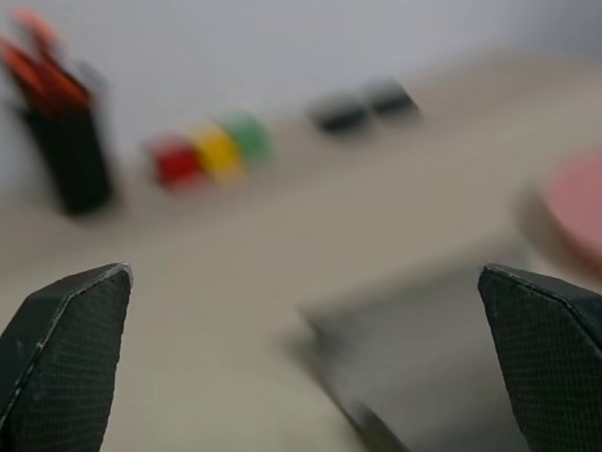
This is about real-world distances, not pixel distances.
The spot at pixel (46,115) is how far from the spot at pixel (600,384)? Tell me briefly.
My estimate is 47.9 centimetres.

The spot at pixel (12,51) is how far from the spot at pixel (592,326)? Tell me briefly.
My estimate is 49.5 centimetres.

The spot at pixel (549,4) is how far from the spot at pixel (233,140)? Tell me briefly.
My estimate is 65.1 centimetres.

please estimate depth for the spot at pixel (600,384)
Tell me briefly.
Looks like 6.9 centimetres.

